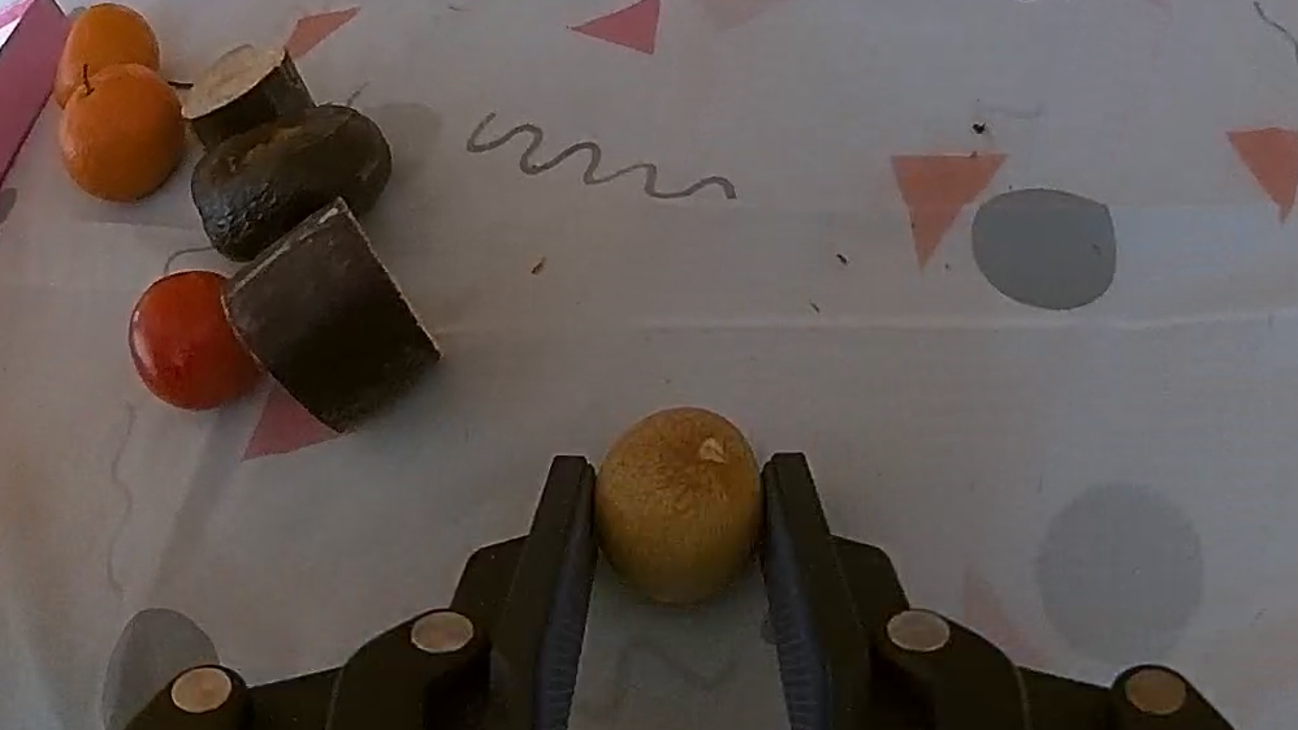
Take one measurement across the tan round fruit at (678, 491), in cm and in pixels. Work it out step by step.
Actual span ≈ 2.9 cm
Edges: (678, 407), (678, 607)
Span in the image = 607 - 407 = 200 px
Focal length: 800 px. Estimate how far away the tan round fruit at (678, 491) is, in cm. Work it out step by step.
Depth = focal length · actual span / span in the image = 800 · 2.9 / 200 = 11.6 cm
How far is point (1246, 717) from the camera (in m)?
0.086
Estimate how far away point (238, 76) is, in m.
0.181
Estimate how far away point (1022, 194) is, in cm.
15.4
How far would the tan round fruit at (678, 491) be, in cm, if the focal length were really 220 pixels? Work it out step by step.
Depth = focal length · actual span / span in the image = 220 · 2.9 / 200 = 3.2 cm
